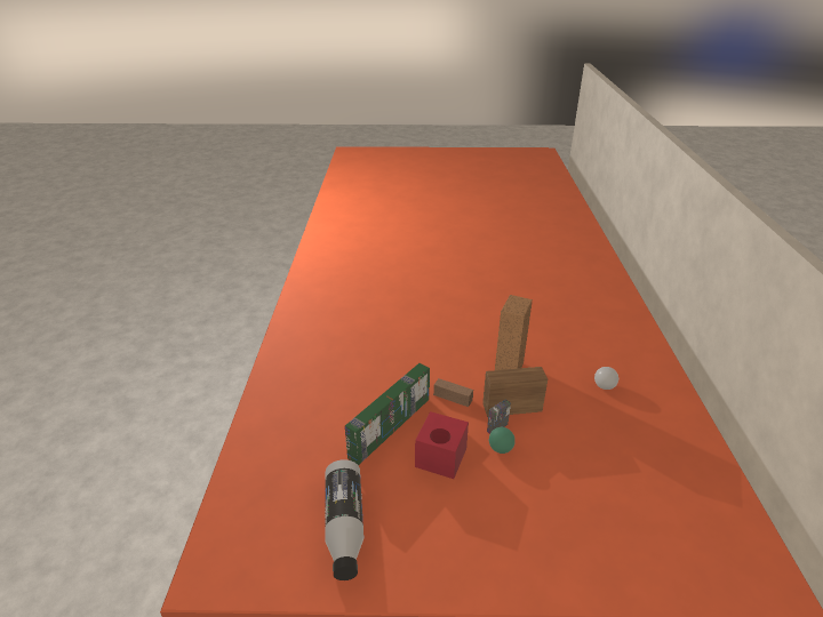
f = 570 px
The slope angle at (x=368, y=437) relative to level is 90 degrees.
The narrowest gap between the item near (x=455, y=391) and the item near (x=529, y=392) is 1.8 cm.
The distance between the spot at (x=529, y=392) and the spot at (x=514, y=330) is 10.6 cm.
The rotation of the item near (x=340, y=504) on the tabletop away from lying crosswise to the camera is 83 degrees.
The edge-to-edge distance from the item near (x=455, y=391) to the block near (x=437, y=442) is 8.8 cm.
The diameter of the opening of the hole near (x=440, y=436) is 3.1 cm.
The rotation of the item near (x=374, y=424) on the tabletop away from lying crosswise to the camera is 52 degrees.
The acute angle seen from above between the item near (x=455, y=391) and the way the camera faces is 63 degrees.
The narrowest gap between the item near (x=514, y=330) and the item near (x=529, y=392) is 4.7 cm.
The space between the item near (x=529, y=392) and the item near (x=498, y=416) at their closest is 1.2 cm.
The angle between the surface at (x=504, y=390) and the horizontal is 90 degrees.
